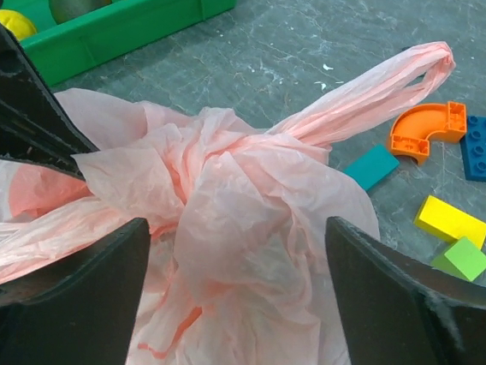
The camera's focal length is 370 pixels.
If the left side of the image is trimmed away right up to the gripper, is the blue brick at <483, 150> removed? No.
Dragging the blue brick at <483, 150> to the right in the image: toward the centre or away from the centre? Away from the centre.
